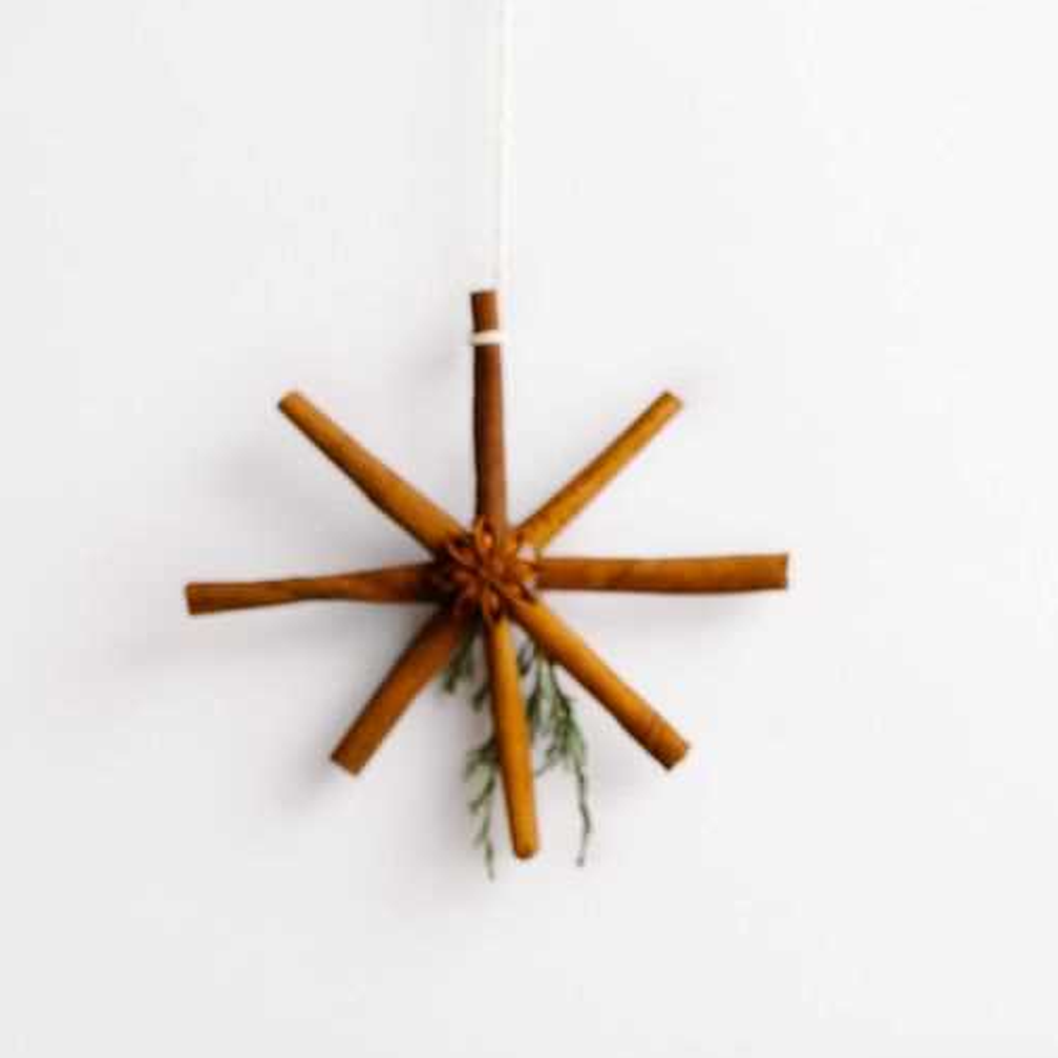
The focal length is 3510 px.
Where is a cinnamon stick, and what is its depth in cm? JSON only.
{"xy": [315, 586], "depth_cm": 93.5}
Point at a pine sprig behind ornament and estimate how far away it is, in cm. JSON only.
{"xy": [544, 739], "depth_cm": 94.8}
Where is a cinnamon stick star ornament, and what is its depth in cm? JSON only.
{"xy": [492, 580], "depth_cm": 92.6}
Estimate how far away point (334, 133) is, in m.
0.95
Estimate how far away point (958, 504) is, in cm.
94.2
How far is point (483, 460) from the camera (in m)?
0.93
